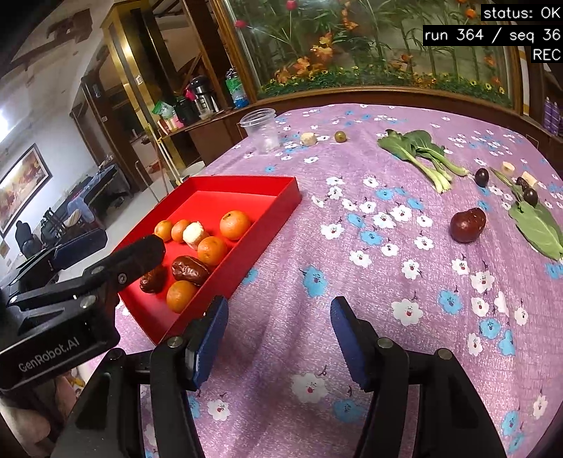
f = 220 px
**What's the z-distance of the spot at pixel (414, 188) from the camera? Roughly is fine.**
228 millimetres

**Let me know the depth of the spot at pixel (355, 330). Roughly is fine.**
82 millimetres

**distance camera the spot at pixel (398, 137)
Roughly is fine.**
290 millimetres

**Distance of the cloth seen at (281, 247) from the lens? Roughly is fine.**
225 millimetres

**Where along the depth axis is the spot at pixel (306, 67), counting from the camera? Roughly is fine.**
982 millimetres

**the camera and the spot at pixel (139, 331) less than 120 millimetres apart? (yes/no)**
No

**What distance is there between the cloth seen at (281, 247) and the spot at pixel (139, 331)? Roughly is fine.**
191 millimetres

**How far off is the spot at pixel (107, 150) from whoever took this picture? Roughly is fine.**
2804 millimetres

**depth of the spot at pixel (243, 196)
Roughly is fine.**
319 millimetres

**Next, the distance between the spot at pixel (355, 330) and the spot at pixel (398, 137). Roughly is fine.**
345 millimetres

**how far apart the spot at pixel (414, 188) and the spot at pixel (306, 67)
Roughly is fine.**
1249 millimetres

